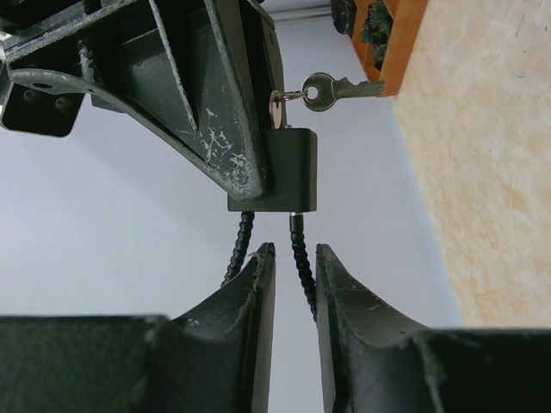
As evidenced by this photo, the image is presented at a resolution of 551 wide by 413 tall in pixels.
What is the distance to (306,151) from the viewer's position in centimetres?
13.2

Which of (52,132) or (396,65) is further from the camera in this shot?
(396,65)

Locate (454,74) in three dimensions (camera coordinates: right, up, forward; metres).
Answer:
(0.272, 0.201, 0.549)

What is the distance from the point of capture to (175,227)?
752mm

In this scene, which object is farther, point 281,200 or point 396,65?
point 396,65

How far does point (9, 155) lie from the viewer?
795mm

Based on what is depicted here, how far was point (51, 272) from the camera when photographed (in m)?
0.73

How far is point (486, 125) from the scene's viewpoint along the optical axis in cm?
49.6

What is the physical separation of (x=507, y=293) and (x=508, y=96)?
276 mm

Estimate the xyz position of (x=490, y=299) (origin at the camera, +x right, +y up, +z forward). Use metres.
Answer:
(0.336, -0.146, 0.560)

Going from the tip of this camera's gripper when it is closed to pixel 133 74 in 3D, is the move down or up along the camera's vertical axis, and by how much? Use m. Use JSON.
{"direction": "up", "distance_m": 0.072}

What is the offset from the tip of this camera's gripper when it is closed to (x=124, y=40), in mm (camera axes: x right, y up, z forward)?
(-68, 85, 0)

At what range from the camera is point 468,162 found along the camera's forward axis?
55.1 centimetres

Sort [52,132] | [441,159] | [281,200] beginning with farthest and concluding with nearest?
[441,159], [52,132], [281,200]

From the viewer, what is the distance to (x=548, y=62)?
1.234ft

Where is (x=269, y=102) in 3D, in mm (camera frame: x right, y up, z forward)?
(-2, 40, 144)

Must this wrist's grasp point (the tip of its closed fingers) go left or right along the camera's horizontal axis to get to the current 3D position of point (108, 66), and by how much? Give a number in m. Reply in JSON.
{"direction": "left", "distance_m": 0.075}

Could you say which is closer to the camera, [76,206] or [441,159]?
[441,159]

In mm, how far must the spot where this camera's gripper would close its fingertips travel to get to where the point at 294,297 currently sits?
584

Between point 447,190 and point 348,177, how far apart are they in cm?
21.0

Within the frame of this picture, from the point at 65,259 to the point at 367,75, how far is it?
28.05 inches

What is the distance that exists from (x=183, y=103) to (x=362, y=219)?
0.66 metres

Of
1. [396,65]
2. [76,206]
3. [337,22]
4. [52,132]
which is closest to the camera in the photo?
[52,132]

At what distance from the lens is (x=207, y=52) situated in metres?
0.14

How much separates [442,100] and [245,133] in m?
0.56

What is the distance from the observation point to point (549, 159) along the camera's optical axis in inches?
15.68

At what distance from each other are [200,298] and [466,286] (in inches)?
18.97
